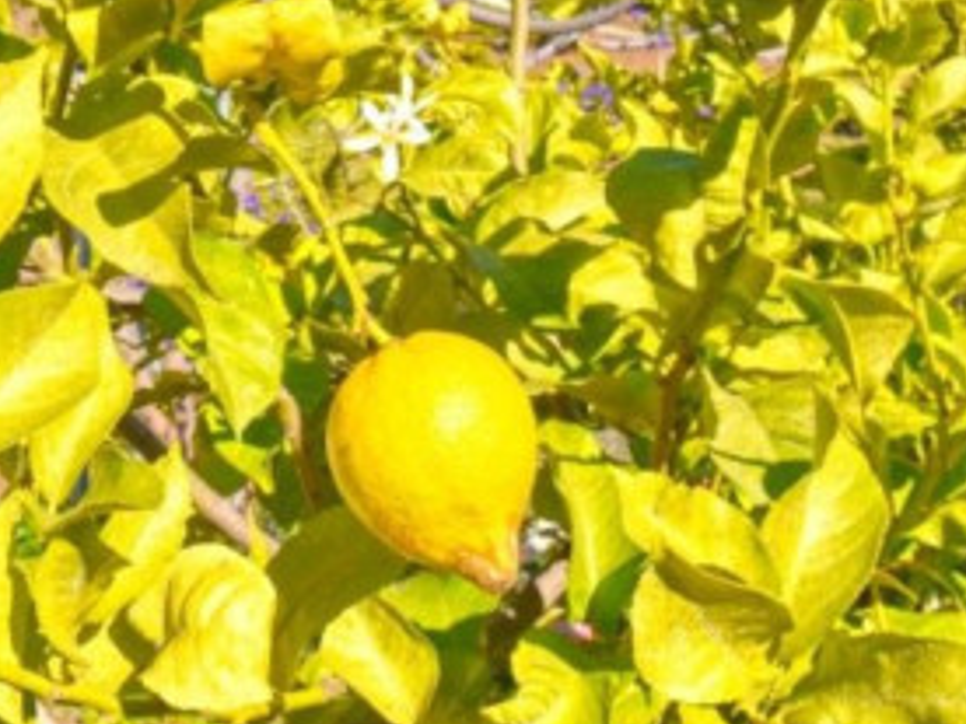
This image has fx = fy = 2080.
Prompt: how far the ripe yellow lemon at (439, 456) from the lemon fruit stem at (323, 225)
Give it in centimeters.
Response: 8.4 centimeters.

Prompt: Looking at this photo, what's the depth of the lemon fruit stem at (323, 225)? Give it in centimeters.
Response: 65.2 centimeters.

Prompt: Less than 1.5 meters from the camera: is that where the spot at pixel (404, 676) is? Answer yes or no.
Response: Yes.

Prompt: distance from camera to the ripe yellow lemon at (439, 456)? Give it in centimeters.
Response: 61.4 centimeters.

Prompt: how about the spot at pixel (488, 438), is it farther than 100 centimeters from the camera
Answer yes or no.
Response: No.

